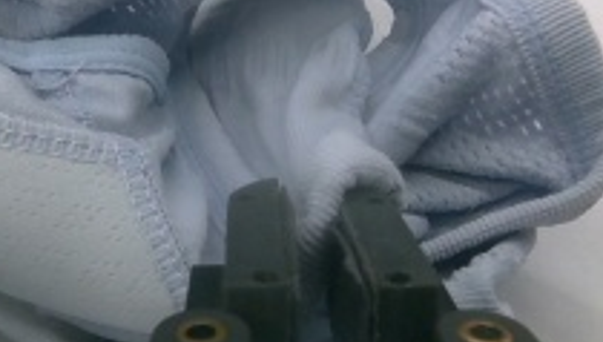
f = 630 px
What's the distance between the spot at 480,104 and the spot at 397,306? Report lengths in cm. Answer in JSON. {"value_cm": 6.0}
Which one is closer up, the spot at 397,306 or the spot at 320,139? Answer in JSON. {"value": "spot at 397,306"}
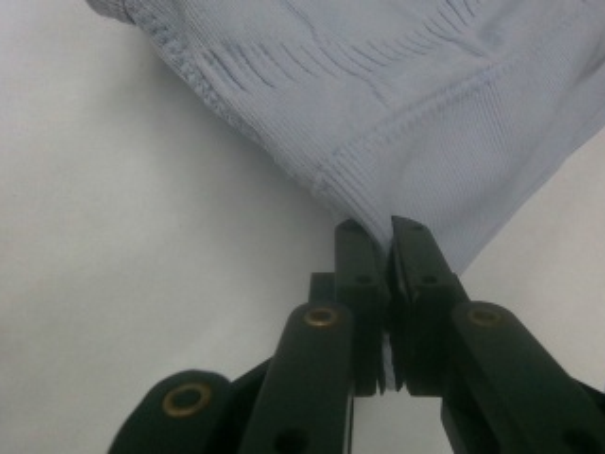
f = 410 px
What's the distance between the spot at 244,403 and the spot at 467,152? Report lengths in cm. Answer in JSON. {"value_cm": 12.8}
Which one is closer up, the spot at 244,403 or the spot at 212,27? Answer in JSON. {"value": "spot at 244,403"}
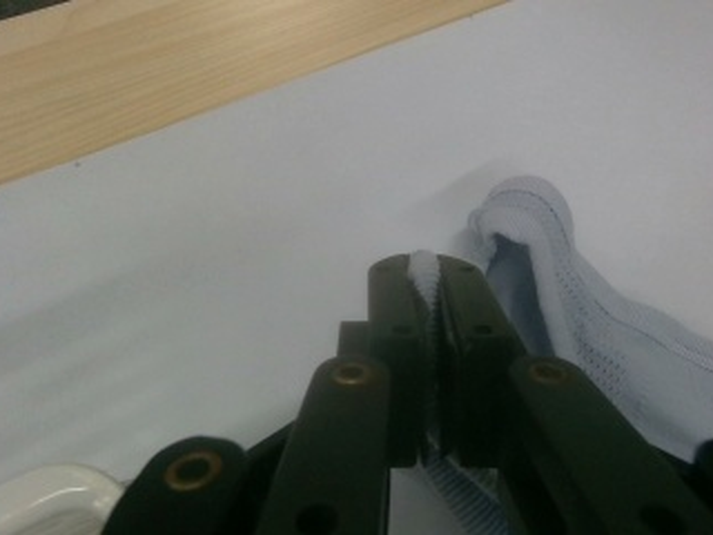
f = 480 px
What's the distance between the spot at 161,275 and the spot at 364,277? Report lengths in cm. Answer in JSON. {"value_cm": 8.3}
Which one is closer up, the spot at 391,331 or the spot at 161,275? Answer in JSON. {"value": "spot at 391,331"}
